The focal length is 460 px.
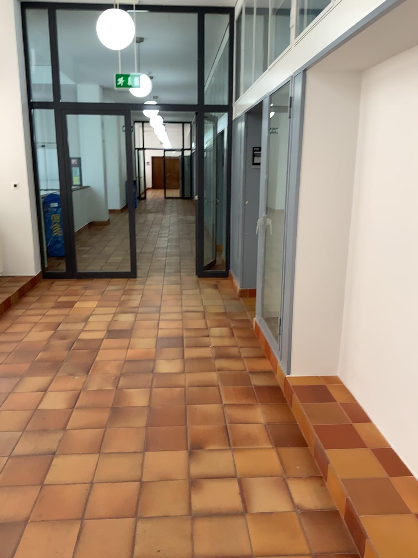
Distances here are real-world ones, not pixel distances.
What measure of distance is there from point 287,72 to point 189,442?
2.41m

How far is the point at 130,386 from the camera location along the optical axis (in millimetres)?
3391

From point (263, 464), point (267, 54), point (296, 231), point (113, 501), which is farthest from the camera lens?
point (267, 54)

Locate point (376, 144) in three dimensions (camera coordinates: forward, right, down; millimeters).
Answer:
(2666, 972, -743)

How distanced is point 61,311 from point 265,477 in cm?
326

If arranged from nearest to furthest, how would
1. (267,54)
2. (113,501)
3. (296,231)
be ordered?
(113,501) → (296,231) → (267,54)

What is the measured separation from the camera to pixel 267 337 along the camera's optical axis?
404cm

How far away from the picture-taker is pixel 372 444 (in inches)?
98.7

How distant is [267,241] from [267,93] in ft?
3.69

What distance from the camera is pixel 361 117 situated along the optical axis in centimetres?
290

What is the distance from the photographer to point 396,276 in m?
2.41

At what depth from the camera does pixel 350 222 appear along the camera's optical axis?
10.1 ft

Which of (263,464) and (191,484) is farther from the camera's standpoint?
(263,464)

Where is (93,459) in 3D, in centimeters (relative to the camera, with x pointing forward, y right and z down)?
(254, -63, 103)

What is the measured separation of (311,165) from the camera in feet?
9.99

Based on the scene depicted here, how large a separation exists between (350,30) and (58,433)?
2647mm

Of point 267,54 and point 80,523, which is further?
point 267,54

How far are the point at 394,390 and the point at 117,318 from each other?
304cm

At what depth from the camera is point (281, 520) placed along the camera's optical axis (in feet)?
6.95

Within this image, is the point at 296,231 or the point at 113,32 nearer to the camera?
the point at 296,231

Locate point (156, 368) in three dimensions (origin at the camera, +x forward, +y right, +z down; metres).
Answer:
(3.69, -0.41, 0.76)

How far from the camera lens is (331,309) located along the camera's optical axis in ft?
10.7

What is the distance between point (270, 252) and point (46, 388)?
1.97 metres
